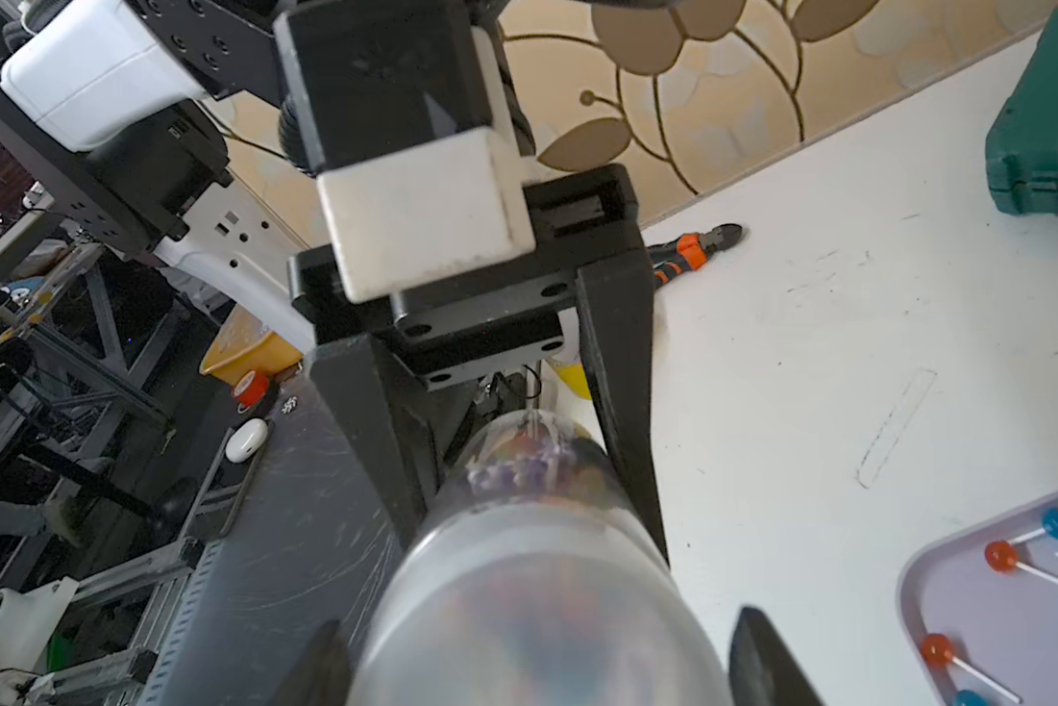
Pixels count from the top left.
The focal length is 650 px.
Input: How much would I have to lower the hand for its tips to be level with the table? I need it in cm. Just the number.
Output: 32.4
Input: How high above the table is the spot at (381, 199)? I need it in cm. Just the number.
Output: 37.7
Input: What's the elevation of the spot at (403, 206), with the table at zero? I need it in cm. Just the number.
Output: 37.5
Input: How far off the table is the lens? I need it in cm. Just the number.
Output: 40.6
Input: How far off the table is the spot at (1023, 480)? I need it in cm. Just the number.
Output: 0.0
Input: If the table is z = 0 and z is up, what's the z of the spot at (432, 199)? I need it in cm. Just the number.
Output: 37.3
